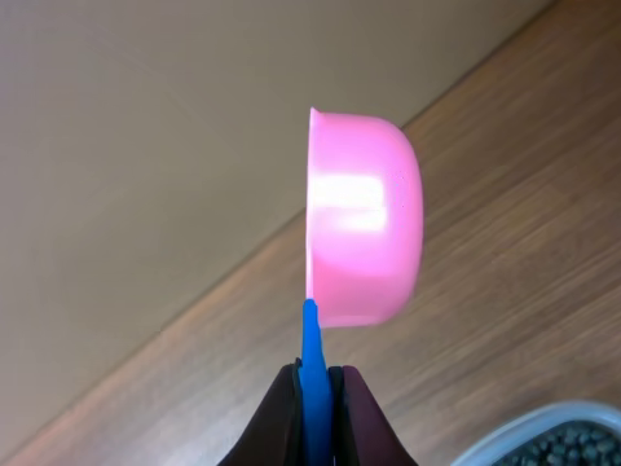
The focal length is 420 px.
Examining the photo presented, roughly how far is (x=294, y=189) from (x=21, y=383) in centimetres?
38.2

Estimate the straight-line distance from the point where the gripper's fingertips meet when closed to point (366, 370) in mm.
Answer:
319

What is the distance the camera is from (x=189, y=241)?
0.439 metres

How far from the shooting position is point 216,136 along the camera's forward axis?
14.04 inches

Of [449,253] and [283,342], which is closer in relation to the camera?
[449,253]

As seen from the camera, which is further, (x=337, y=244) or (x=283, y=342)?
(x=283, y=342)

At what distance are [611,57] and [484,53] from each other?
4.54 inches

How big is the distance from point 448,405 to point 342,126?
313mm

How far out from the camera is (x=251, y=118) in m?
0.360

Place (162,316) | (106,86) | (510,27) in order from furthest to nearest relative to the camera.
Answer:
(162,316), (510,27), (106,86)

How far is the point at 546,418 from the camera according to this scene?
262mm

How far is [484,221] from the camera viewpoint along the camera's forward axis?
15.32 inches

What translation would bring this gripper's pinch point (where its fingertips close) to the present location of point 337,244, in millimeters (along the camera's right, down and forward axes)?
(4, -32, 12)

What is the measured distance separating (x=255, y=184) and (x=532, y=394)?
12.05 inches

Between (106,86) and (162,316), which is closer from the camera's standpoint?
(106,86)

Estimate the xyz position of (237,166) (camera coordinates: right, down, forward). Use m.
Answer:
(-0.068, -0.062, 0.393)

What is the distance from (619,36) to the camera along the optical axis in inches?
15.24

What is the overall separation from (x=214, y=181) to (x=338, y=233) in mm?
307

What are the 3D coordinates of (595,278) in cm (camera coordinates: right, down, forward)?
(23.2, 3.7, 33.2)

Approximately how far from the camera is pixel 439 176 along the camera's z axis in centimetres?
42.5

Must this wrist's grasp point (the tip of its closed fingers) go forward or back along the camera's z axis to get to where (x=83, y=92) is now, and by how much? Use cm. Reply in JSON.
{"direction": "forward", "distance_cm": 18.5}

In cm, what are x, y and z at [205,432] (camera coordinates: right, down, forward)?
(-11.4, 21.6, 45.4)

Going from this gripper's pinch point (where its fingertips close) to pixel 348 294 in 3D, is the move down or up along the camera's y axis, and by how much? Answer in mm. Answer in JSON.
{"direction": "up", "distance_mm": 18}

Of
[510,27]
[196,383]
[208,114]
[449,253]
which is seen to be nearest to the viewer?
[208,114]

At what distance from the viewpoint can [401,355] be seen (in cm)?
38.4

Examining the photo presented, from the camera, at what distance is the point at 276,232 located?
49.7 centimetres

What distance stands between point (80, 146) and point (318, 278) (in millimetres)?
270
